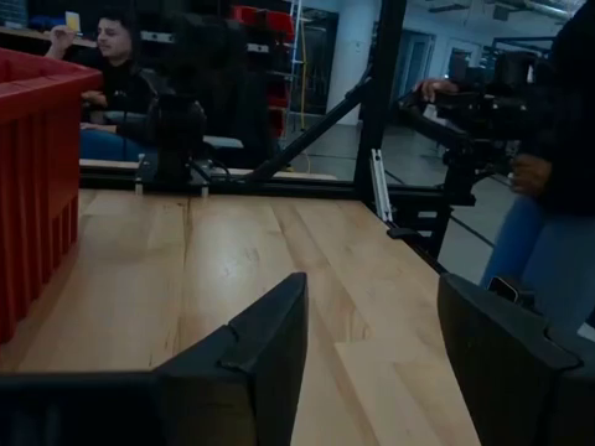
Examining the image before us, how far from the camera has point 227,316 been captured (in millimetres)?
413

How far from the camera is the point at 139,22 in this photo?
1.695 ft

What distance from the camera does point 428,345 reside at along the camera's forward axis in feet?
1.324

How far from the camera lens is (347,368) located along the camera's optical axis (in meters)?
0.359

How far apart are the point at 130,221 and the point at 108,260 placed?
0.400 ft

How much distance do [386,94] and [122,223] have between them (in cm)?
51.2

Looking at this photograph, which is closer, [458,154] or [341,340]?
[341,340]

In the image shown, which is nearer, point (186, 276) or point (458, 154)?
point (186, 276)

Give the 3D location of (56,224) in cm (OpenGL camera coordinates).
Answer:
(-24.1, -0.2, -42.8)

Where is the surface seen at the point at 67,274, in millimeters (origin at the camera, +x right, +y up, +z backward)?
(-243, -55, -450)

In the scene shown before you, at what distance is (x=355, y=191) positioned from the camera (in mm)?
834

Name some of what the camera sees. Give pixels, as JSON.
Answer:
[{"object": "seated person", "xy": [113, 62]}]

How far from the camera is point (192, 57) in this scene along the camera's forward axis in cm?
53.1

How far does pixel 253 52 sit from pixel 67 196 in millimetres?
314

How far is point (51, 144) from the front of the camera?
37.3 centimetres

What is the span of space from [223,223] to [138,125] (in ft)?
0.781

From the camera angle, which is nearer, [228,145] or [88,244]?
[88,244]

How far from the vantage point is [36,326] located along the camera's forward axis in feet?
1.210
